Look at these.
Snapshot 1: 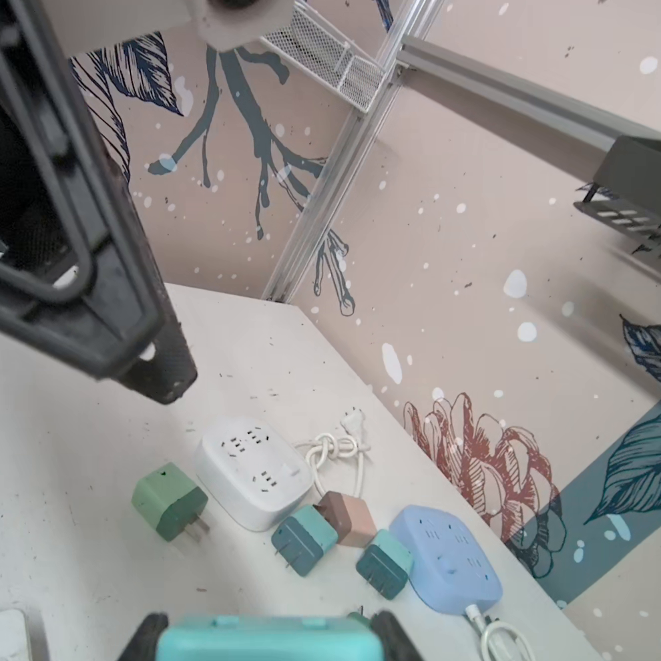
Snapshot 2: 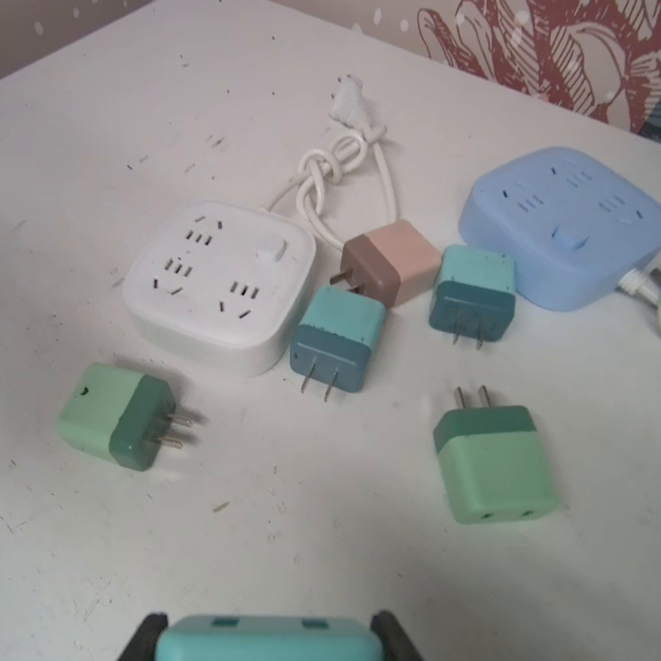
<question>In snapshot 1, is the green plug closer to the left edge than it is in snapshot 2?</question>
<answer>Yes</answer>
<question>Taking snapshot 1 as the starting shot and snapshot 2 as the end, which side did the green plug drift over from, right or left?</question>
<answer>Left</answer>
